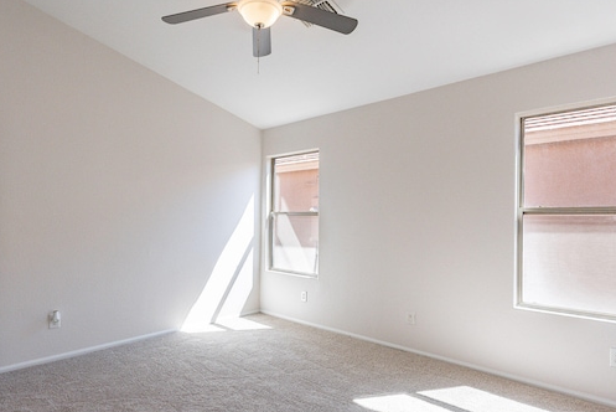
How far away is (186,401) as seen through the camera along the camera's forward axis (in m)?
2.49

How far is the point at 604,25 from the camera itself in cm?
254

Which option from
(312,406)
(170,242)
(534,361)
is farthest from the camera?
(170,242)

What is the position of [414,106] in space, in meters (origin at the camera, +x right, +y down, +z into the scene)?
(0.99, -0.93, 3.65)

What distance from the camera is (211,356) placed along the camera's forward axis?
10.9 ft

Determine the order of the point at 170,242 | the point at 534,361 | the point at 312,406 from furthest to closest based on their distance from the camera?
the point at 170,242, the point at 534,361, the point at 312,406

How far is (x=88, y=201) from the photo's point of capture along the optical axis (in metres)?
3.40

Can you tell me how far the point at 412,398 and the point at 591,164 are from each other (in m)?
2.11

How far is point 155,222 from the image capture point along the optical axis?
152 inches

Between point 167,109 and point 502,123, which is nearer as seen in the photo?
point 502,123

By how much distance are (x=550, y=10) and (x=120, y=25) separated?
3218 millimetres

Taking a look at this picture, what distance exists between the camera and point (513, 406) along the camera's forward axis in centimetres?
256

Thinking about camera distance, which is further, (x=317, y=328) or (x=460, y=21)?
(x=317, y=328)

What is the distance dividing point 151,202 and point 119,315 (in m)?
1.15

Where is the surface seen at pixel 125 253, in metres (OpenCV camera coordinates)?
(-1.79, 0.47, 3.63)

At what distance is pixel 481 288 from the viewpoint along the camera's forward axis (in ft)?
10.5

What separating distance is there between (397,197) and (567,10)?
1.85m

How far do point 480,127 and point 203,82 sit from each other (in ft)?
8.91

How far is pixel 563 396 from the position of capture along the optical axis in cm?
275

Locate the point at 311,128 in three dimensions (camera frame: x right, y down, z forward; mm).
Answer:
(35, -901, 4490)

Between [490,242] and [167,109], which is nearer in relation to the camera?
[490,242]

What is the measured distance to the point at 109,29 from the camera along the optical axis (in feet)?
10.9

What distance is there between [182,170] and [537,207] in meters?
3.34
